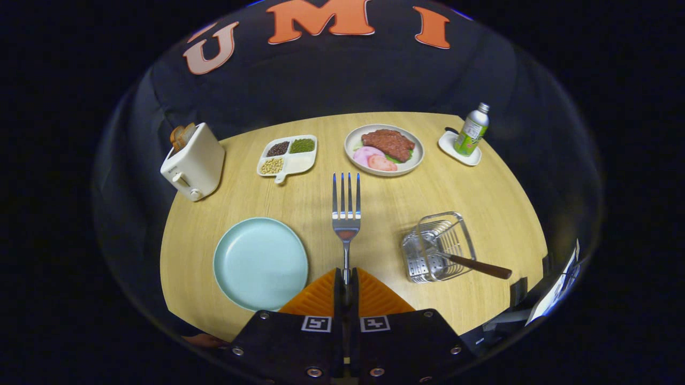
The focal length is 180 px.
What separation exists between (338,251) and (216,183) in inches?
16.46

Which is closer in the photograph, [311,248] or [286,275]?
[286,275]

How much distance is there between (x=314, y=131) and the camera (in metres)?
0.553

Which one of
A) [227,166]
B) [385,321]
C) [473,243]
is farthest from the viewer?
[227,166]

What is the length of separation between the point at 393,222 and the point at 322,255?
0.502 ft

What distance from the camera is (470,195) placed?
353 mm

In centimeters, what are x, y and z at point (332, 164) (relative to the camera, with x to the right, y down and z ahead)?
(-3.5, -10.1, 44.3)

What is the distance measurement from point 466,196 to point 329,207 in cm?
32.7

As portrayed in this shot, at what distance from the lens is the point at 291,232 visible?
30.7 centimetres

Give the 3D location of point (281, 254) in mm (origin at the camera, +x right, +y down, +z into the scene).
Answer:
(-122, 119, 300)

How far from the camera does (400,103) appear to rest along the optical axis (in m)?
0.602

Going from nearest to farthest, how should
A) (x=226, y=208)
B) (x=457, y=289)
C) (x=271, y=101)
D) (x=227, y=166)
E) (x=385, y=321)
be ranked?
(x=385, y=321) < (x=457, y=289) < (x=226, y=208) < (x=227, y=166) < (x=271, y=101)

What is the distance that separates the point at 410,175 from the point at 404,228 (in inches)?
6.16

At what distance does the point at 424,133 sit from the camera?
504 mm

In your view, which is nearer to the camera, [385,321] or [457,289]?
[385,321]

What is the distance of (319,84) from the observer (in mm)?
516

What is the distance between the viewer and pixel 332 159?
0.456m

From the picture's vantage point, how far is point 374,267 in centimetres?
28.5

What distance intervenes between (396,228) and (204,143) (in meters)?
0.587

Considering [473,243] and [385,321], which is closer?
[385,321]

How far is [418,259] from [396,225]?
3.67 inches

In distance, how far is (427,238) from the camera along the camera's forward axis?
0.925ft

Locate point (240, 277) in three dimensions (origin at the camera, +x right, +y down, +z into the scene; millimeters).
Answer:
(-212, 180, 270)
